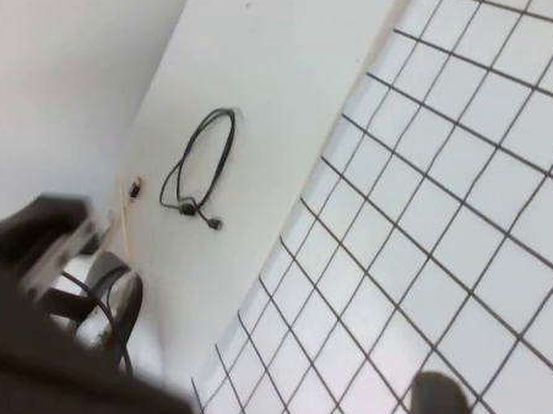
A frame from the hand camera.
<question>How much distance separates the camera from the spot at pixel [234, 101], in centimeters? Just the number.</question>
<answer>83.6</answer>
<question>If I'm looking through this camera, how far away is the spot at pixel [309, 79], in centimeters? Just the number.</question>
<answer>69.7</answer>
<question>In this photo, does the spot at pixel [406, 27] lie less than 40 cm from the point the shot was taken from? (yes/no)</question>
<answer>no</answer>
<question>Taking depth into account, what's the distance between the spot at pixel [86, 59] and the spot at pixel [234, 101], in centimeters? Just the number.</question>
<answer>51.3</answer>
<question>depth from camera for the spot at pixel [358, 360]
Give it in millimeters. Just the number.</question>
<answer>488</answer>
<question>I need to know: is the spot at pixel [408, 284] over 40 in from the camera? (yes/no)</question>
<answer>no</answer>
